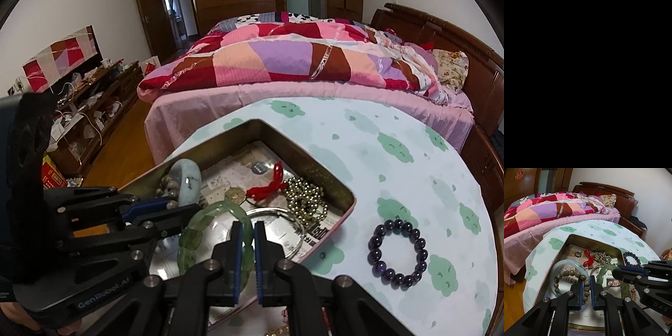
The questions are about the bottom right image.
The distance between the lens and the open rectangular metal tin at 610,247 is 21.2 cm.
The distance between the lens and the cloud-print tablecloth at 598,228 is 35.1 cm.
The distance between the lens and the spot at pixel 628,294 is 12.0 cm.
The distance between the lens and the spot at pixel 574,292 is 8.0 cm.
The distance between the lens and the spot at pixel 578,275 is 10.5 cm.
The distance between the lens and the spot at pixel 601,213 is 109.7 cm.
